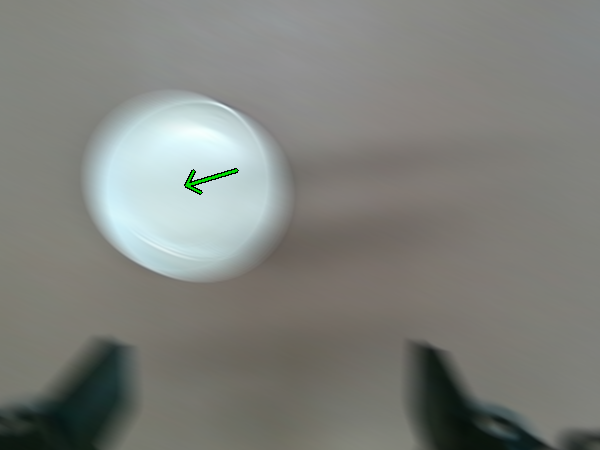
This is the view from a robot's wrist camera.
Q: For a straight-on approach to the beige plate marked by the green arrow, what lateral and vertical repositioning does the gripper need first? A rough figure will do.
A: 12 centimeters left, 1 centimeter up
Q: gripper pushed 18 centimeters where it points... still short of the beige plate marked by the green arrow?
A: yes
